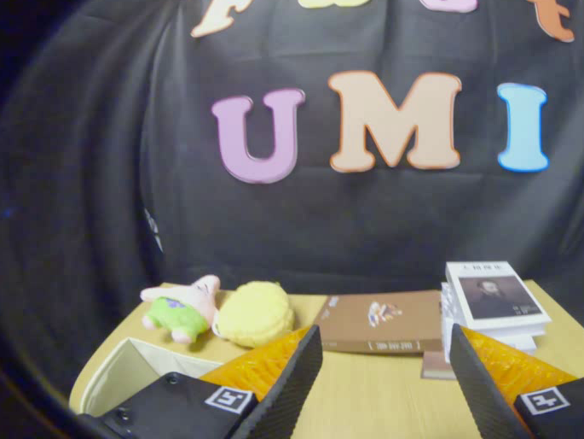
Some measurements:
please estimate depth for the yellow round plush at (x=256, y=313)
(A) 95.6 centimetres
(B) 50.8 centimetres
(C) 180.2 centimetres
B
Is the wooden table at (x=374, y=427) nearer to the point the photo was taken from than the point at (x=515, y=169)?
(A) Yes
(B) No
A
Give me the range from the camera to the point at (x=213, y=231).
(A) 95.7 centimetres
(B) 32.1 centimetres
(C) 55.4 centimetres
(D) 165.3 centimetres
A
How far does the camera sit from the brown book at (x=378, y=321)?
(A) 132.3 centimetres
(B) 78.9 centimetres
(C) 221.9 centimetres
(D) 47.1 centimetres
D
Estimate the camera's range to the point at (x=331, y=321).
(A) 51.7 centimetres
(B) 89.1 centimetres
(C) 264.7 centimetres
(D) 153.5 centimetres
A
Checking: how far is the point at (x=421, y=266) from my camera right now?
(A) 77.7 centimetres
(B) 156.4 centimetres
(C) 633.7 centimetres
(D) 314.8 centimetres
A
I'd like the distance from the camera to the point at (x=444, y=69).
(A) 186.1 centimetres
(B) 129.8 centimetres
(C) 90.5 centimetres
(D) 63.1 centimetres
D
